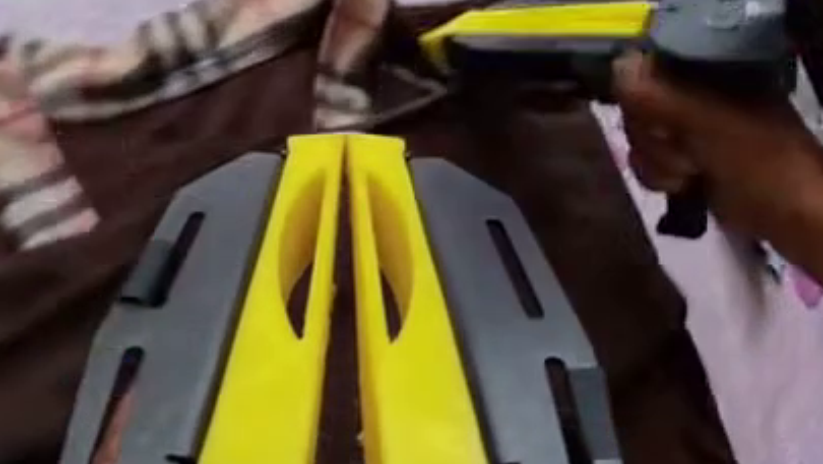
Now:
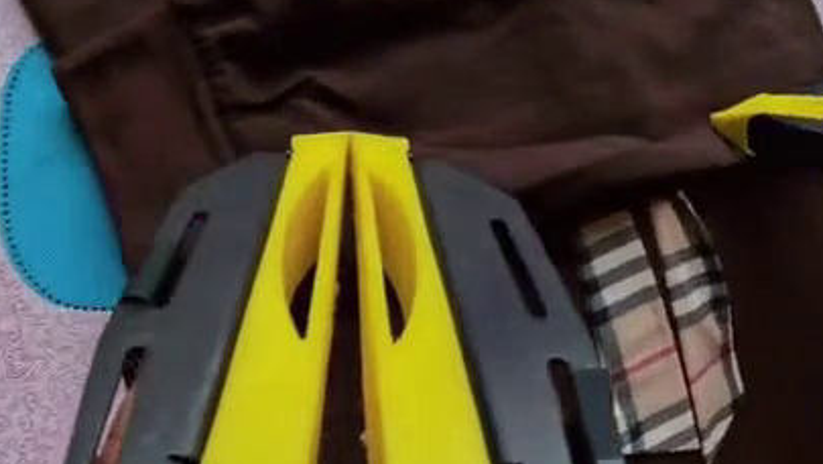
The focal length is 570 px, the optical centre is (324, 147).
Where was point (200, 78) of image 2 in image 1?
out of view
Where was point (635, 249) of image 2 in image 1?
out of view
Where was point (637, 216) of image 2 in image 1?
out of view
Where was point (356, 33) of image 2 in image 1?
out of view
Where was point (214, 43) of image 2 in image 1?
out of view
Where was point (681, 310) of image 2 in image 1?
out of view
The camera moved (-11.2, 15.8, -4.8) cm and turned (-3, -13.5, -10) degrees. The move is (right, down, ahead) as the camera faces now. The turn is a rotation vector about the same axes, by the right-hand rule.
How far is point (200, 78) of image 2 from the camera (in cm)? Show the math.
Match in image 1: out of view, so can't triangulate
Depth by eye ~ 25.2 cm
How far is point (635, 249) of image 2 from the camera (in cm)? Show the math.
Match in image 1: out of view, so can't triangulate
Depth by eye ~ 26.9 cm
